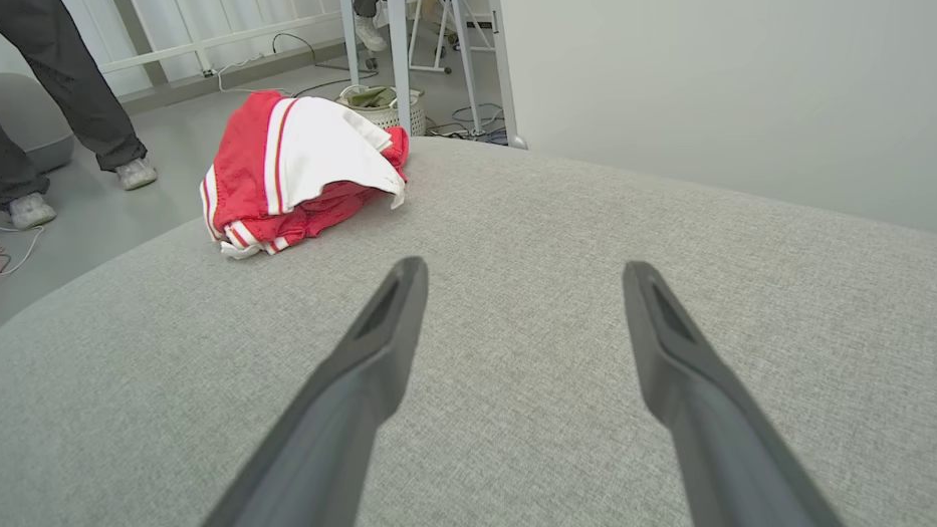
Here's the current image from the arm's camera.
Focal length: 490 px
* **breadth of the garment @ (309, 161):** 0.115 metres
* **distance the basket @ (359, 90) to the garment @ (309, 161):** 1.393 metres
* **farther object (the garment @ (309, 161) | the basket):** the basket
